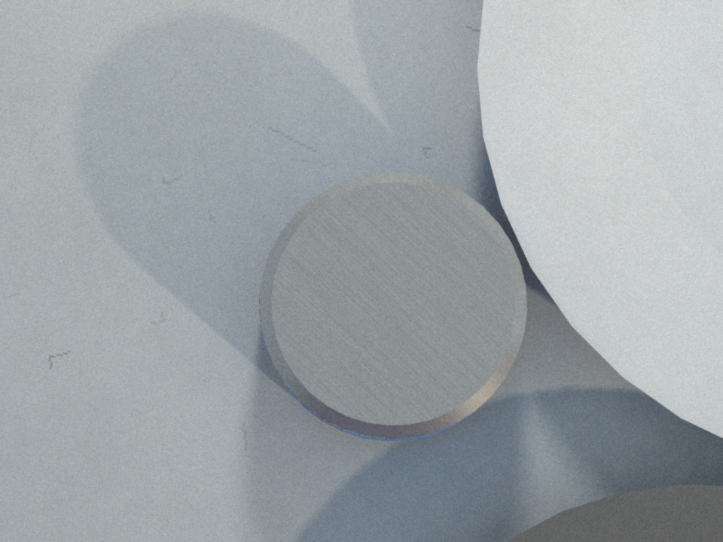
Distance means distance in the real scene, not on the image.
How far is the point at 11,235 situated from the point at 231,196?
0.074m

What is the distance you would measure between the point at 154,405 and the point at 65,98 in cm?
10.7

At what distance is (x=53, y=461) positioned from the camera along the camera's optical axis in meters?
0.702

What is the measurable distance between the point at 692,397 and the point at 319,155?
147 millimetres

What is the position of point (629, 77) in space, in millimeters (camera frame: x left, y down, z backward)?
(-89, -65, -712)

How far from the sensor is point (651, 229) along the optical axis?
0.703 m

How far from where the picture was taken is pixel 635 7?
714 millimetres

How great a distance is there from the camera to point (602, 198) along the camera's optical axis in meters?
0.701

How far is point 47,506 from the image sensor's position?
0.701 meters

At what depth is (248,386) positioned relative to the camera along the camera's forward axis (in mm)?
705

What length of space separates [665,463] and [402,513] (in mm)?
88

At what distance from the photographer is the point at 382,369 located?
0.671 metres

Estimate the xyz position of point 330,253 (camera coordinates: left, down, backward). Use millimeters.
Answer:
(10, -6, -675)

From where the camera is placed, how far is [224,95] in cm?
71.6

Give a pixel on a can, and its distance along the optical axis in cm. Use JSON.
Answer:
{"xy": [392, 306], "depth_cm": 67.3}
